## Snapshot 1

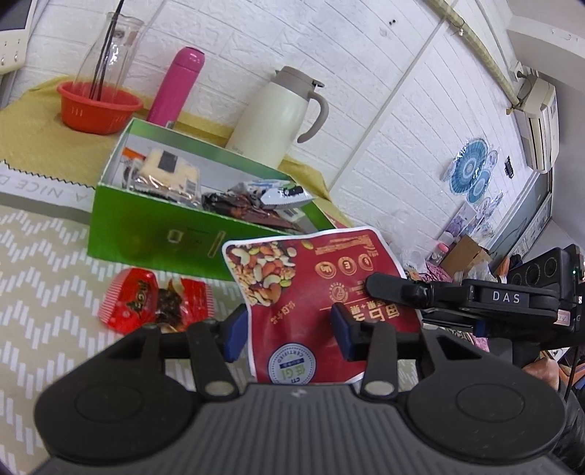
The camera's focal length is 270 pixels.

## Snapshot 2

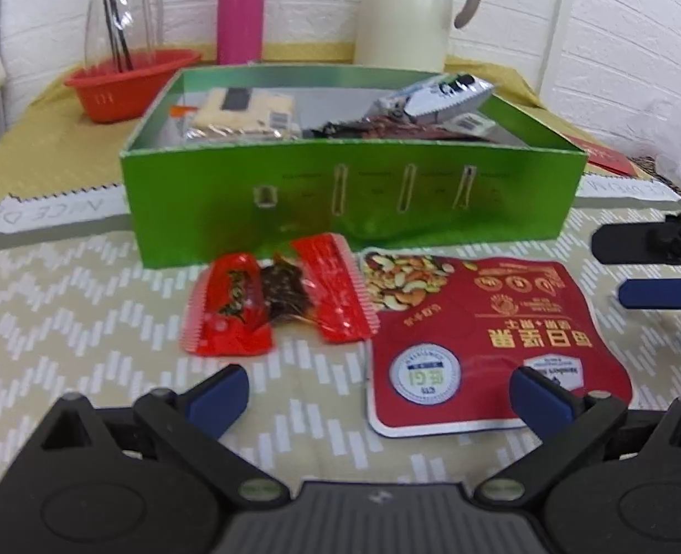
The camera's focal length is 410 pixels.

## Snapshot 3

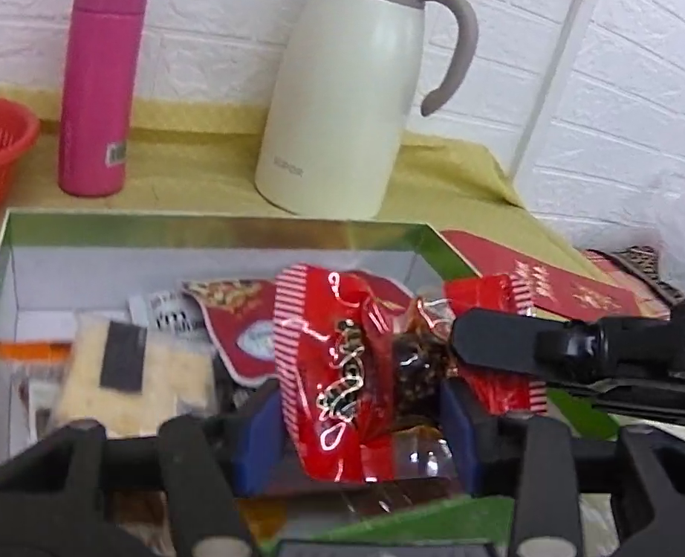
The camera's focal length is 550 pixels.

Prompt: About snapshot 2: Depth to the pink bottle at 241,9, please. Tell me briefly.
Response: Somewhere near 43.0 cm.

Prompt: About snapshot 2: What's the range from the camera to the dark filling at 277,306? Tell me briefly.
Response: About 18.5 cm from the camera.

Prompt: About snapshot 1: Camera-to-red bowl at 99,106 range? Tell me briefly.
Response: I'd say 29.1 cm.

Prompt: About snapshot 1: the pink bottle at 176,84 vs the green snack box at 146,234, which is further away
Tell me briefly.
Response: The pink bottle is deeper.

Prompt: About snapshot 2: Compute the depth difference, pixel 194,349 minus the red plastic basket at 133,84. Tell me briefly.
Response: -20.6 cm, approximately.

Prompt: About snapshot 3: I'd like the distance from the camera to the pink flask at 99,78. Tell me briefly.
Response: 39.2 cm.

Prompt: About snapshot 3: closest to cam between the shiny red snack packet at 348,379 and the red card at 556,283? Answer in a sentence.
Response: It looks like the shiny red snack packet is nearer.

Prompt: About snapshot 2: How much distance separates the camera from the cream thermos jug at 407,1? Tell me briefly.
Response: Roughly 43.8 cm from the viewpoint.

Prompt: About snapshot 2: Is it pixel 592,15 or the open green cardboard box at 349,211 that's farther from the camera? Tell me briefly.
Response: Pixel 592,15, I'd say.

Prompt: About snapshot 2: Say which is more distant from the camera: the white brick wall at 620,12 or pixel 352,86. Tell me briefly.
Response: The farther one is the white brick wall at 620,12.

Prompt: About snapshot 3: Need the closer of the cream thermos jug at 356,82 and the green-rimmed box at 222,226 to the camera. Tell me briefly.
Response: The green-rimmed box is closer.

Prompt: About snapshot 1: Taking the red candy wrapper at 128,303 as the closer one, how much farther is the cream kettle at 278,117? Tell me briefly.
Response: The cream kettle at 278,117 sits 35.8 cm further back.

